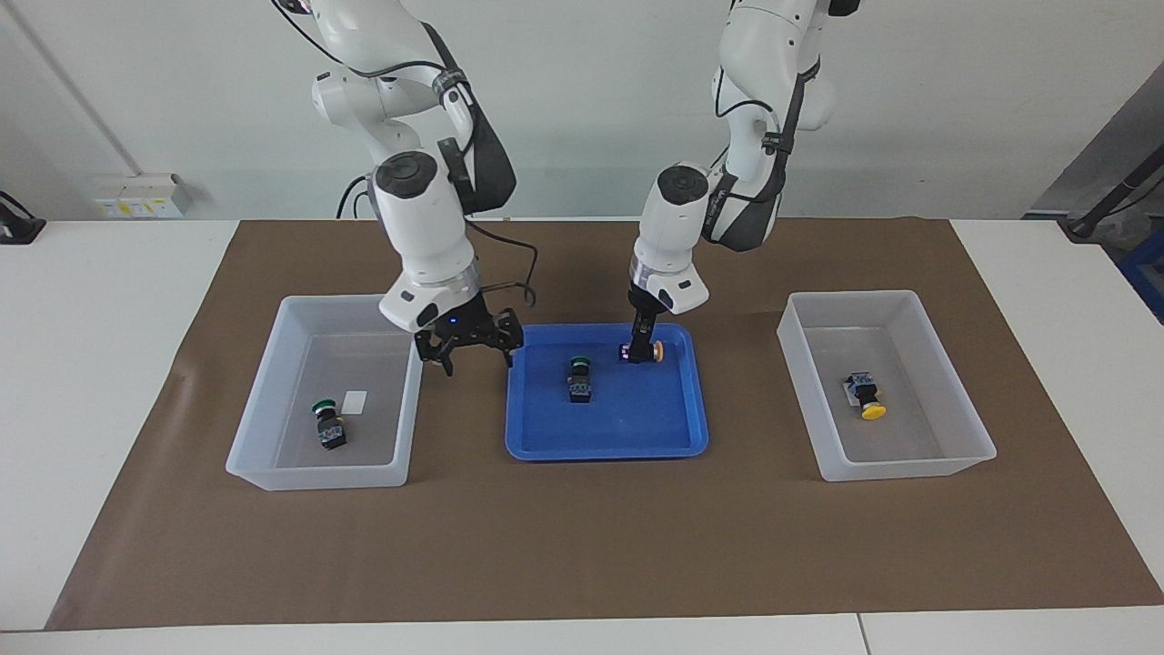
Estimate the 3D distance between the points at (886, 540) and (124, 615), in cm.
109.9
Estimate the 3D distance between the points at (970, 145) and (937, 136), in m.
0.15
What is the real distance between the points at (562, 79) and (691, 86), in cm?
38.7
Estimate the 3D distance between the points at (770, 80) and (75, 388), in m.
1.25
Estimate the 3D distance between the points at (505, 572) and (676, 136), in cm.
147.5
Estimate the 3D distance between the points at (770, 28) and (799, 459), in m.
0.65
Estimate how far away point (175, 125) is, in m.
1.70
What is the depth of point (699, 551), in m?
0.84
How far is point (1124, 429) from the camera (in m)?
0.98
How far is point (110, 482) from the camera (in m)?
0.88
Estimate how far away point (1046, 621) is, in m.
0.80
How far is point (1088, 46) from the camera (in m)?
1.63
